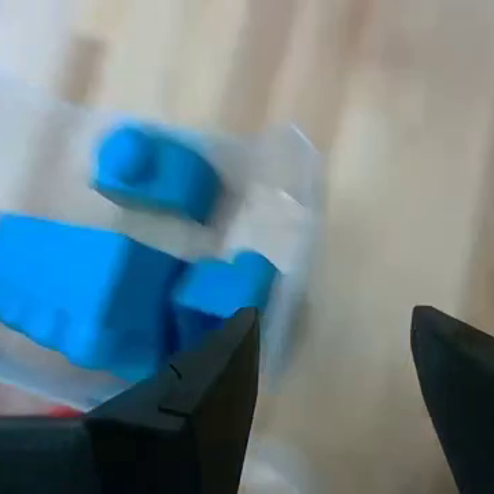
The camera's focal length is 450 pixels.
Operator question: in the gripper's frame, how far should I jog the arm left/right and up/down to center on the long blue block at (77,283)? 4 in left and 1 in down
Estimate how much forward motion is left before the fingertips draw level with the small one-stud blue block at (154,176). 5 in
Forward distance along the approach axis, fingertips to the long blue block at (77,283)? 3 in
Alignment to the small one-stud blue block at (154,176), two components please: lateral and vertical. 3 in left and 0 in up
